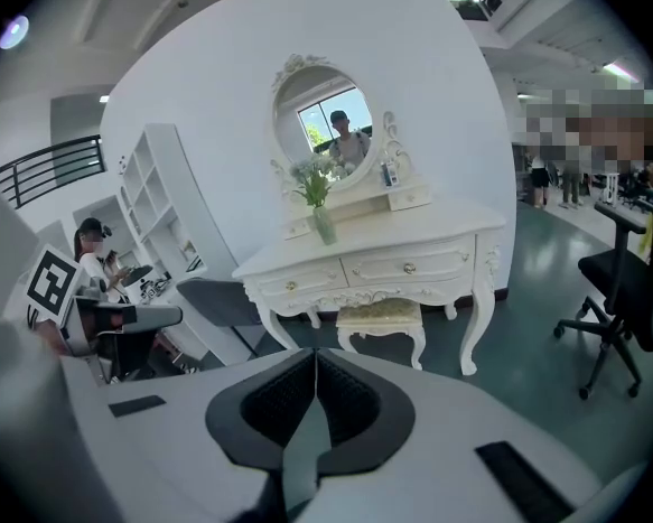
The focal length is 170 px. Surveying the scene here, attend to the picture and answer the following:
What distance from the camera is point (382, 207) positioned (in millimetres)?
711

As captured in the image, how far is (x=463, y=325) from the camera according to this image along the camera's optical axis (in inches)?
33.35

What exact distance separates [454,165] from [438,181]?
108mm

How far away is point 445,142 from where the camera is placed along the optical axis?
1.844ft

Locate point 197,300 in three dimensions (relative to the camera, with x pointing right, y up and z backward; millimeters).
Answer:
(-686, -208, -759)

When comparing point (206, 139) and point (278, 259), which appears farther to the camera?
point (206, 139)

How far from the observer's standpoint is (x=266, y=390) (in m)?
0.061

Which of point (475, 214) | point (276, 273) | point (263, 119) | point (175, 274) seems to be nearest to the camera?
point (475, 214)

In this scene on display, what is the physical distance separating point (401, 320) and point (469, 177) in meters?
0.714

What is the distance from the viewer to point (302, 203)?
33.24 inches

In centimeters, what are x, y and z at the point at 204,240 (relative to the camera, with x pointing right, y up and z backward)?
(-84.2, 15.0, -101.4)

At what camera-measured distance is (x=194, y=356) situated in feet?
4.375

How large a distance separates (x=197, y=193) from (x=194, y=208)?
13.1cm

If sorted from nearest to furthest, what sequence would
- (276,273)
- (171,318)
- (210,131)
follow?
(171,318), (276,273), (210,131)

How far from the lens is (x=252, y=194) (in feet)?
2.992

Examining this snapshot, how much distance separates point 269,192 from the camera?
0.876 meters

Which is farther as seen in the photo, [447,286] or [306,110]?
[306,110]

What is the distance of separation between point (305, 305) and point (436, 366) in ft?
2.551

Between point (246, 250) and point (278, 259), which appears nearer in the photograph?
point (278, 259)

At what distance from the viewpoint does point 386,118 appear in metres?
0.569

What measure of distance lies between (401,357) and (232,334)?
44.72 inches

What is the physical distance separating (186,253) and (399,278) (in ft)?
6.022

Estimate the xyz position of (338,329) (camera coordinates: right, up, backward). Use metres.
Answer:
(0.058, -0.315, -0.747)
